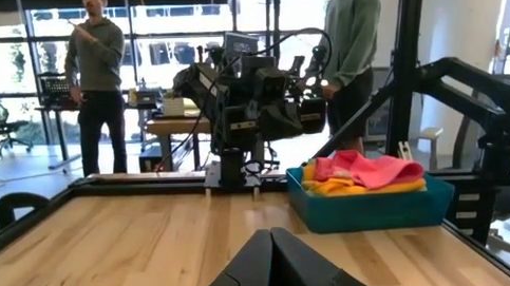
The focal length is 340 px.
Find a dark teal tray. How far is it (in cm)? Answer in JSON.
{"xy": [384, 211], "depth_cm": 56.4}
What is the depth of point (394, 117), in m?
0.784
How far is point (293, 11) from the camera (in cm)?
364.0
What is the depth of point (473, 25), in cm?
332.6
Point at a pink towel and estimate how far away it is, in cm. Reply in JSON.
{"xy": [377, 173], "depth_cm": 59.6}
